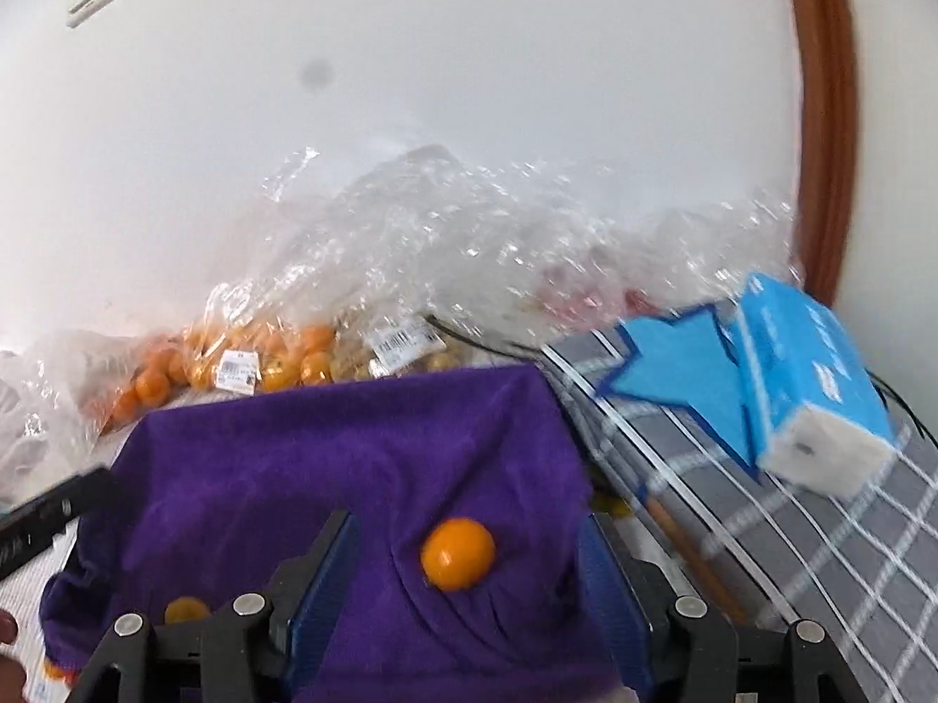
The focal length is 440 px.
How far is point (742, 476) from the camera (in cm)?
20.0
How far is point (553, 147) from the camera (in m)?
0.355
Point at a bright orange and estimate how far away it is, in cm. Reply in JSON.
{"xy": [459, 551], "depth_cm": 19.5}
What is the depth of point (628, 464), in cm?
21.9
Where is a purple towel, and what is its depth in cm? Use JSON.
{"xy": [232, 488], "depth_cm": 27.0}
